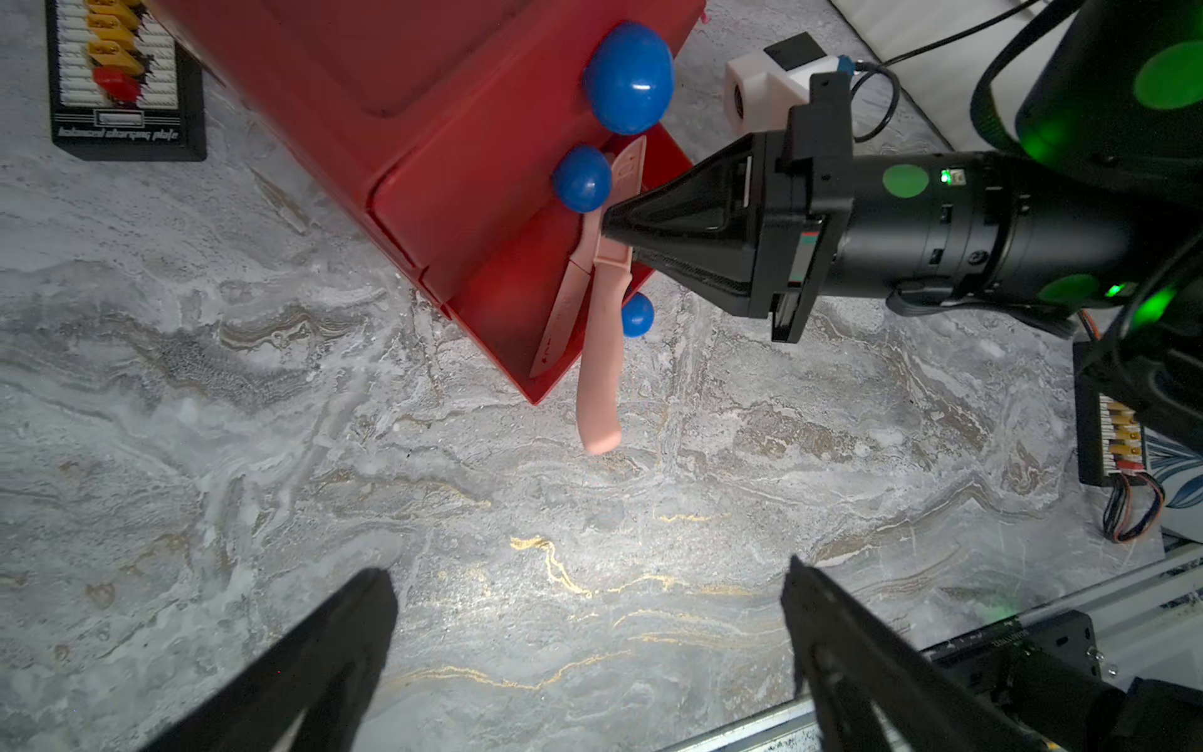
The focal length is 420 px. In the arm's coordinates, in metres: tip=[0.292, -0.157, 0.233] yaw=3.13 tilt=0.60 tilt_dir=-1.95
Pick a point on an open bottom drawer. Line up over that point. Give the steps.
Open bottom drawer: pixel (499, 308)
Spot straight below the gripper: (519, 455)
Offset right in the picture ≈ -0.016 m
Offset up in the picture ≈ 0.101 m
Picture right, in the arm's axes = (cos(yaw), sin(yaw)) = (cos(3.13), sin(3.13)) = (-1.000, 0.012)
Picture up, in the arm's axes = (-sin(yaw), cos(yaw)) = (-0.012, -1.000)
Move = offset right · picture right + offset up · picture up = -0.016 · (-1.000, 0.012) + 0.101 · (-0.012, -1.000) = (0.015, -0.101) m
Target = tip + move = (0.292, -0.157) + (0.015, -0.101) = (0.307, -0.258) m
Length of the move = √(0.015² + (-0.101)²) = 0.102 m
Lined up already (within 0.02 m)? 0.102 ≥ 0.02, so no
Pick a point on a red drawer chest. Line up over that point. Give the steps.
Red drawer chest: pixel (402, 98)
Spot straight below the gripper: (519, 455)
Offset right in the picture ≈ -0.046 m
Offset up in the picture ≈ 0.113 m
Picture right, in the arm's axes = (cos(yaw), sin(yaw)) = (cos(3.13), sin(3.13)) = (-1.000, 0.012)
Picture up, in the arm's axes = (-sin(yaw), cos(yaw)) = (-0.012, -1.000)
Move = offset right · picture right + offset up · picture up = -0.046 · (-1.000, 0.012) + 0.113 · (-0.012, -1.000) = (0.045, -0.114) m
Target = tip + move = (0.292, -0.157) + (0.045, -0.114) = (0.337, -0.271) m
Length of the move = √(0.045² + (-0.114)²) = 0.123 m
Lined up already (within 0.02 m)? 0.123 ≥ 0.02, so no
